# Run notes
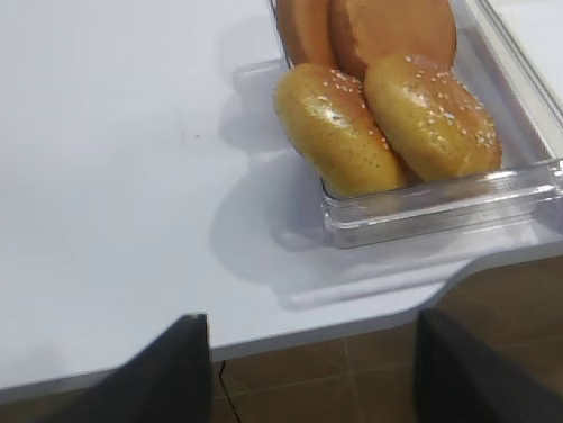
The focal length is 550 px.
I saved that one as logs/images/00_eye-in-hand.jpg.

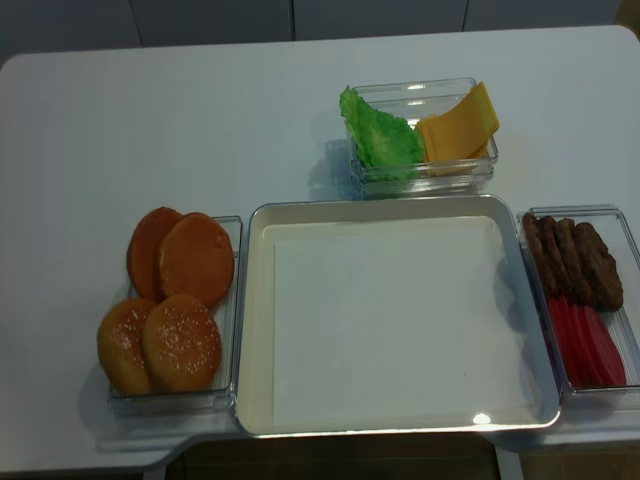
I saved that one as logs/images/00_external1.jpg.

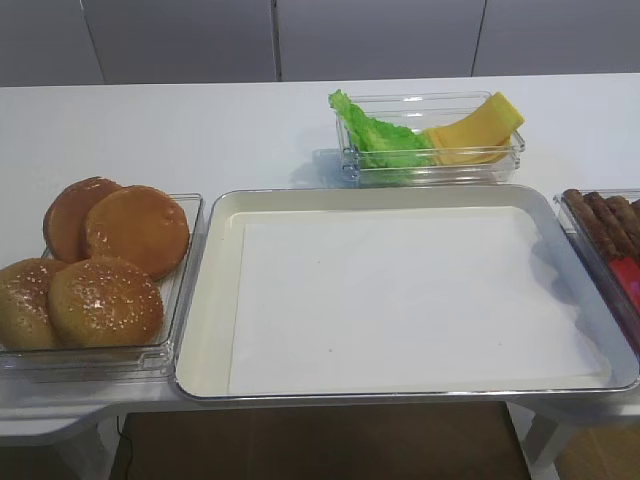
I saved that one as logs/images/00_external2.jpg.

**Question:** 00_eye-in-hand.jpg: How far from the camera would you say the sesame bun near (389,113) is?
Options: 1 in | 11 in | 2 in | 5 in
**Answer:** 11 in

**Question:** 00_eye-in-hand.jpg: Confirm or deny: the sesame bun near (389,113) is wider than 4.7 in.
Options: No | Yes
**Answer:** No

